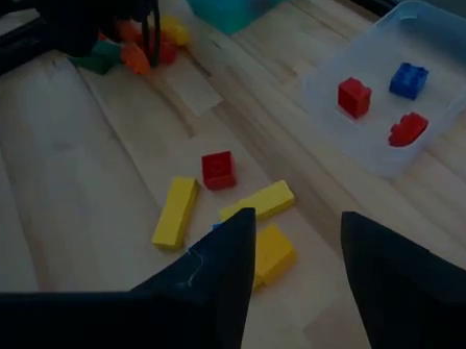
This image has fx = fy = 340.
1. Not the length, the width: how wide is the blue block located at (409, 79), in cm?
3.3 centimeters.
